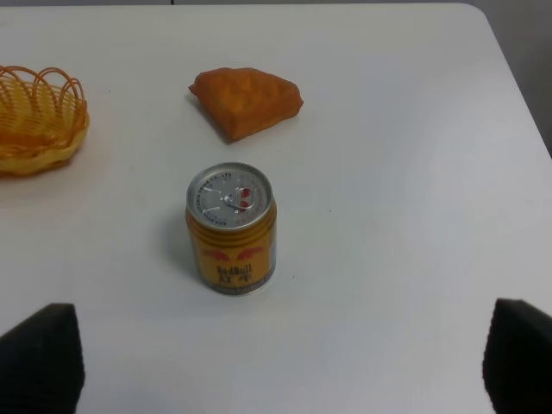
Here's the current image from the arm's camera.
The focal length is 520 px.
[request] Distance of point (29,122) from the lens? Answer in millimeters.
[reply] Roughly 486 mm
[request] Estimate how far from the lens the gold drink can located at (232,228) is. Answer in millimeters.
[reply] Roughly 345 mm
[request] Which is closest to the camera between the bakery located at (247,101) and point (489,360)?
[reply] Point (489,360)
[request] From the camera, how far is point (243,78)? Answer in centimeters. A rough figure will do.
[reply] Roughly 52 cm
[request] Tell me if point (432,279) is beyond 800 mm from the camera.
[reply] No
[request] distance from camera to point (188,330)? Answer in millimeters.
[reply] Roughly 389 mm
